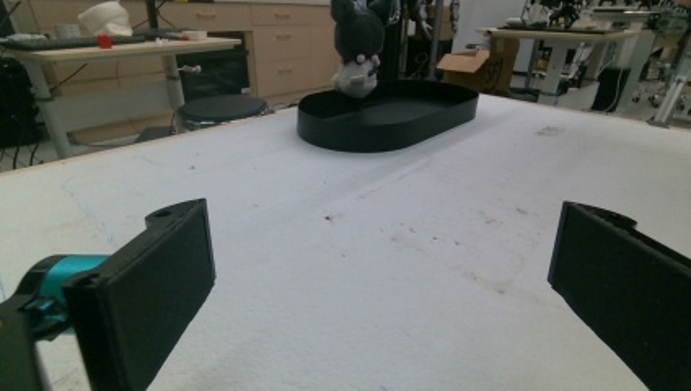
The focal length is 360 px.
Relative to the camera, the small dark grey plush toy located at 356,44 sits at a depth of 41.7 cm.
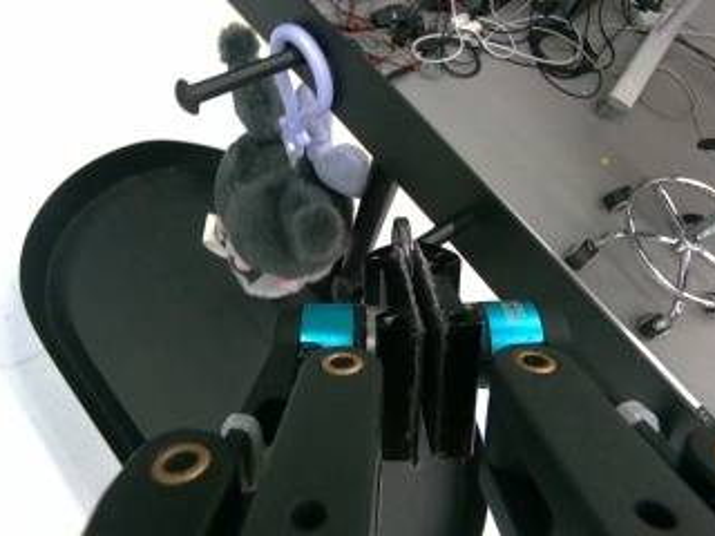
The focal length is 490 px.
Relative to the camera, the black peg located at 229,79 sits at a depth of 12.5 cm.
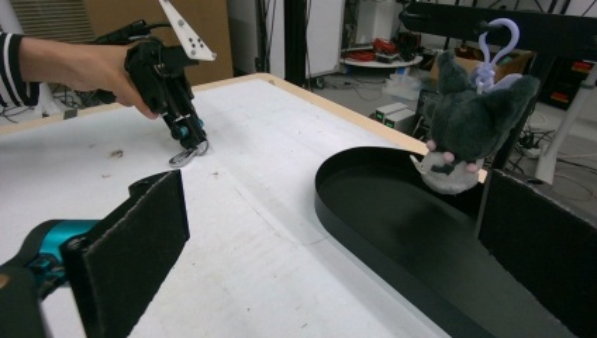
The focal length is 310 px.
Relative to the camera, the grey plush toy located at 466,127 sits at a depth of 24.9 cm.
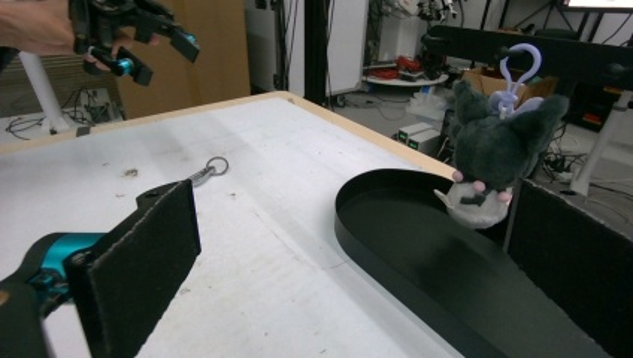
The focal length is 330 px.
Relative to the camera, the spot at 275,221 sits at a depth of 35.5 cm.
